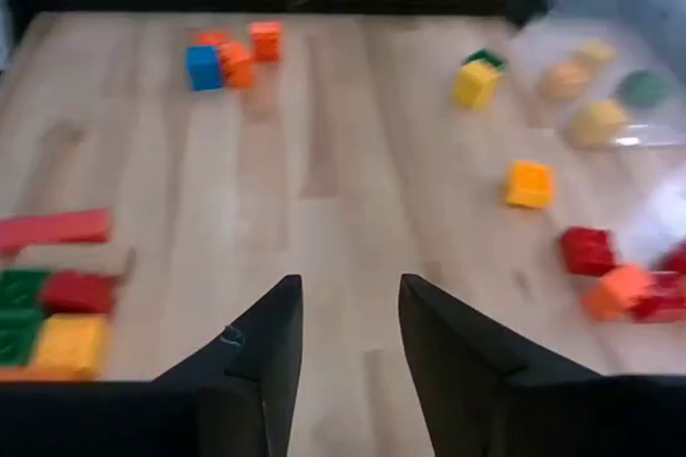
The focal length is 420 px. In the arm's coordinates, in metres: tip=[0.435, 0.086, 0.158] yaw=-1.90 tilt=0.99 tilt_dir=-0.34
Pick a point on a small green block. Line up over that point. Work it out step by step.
Small green block: pixel (8, 331)
Going straight down, the gripper lands at: (334, 424)
Error right in the picture ≈ -0.193 m
Error up in the picture ≈ 0.043 m
Picture right, in the arm's axes = (cos(yaw), sin(yaw)) = (cos(-1.90), sin(-1.90)) = (-0.323, -0.946)
Picture up, in the arm's axes = (-sin(yaw), cos(yaw)) = (0.946, -0.323)
Move = error right * picture right + error up * picture up = -0.193 * (-0.323, -0.946) + 0.043 * (0.946, -0.323) = (0.103, 0.169) m
Goal = tip + move = (0.435, 0.086) + (0.103, 0.169) = (0.538, 0.255) m
Length of the move = sqrt(0.103^2 + 0.169^2) = 0.198 m
Lined up before moving (within 0.02 m)? 0.198 >= 0.02, so no
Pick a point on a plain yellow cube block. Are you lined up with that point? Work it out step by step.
Plain yellow cube block: pixel (477, 80)
Going straight down, the gripper lands at: (334, 424)
Error right in the picture ≈ 0.142 m
Error up in the picture ≈ 0.298 m
Picture right, in the arm's axes = (cos(yaw), sin(yaw)) = (cos(-1.90), sin(-1.90)) = (-0.323, -0.946)
Picture up, in the arm's axes = (-sin(yaw), cos(yaw)) = (0.946, -0.323)
Move = error right * picture right + error up * picture up = 0.142 * (-0.323, -0.946) + 0.298 * (0.946, -0.323) = (0.236, -0.231) m
Goal = tip + move = (0.435, 0.086) + (0.236, -0.231) = (0.671, -0.145) m
Length of the move = sqrt(0.236^2 + (-0.231)^2) = 0.330 m
Lined up (within 0.02 m)? 0.330 >= 0.02, so no
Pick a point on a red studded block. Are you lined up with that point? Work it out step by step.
Red studded block: pixel (586, 249)
Going straight down, the gripper lands at: (334, 424)
Error right in the picture ≈ 0.189 m
Error up in the picture ≈ 0.116 m
Picture right, in the arm's axes = (cos(yaw), sin(yaw)) = (cos(-1.90), sin(-1.90)) = (-0.323, -0.946)
Picture up, in the arm's axes = (-sin(yaw), cos(yaw)) = (0.946, -0.323)
Move = error right * picture right + error up * picture up = 0.189 * (-0.323, -0.946) + 0.116 * (0.946, -0.323) = (0.049, -0.216) m
Goal = tip + move = (0.435, 0.086) + (0.049, -0.216) = (0.484, -0.130) m
Length of the move = sqrt(0.049^2 + (-0.216)^2) = 0.221 m
Lined up (within 0.02 m)? 0.221 >= 0.02, so no
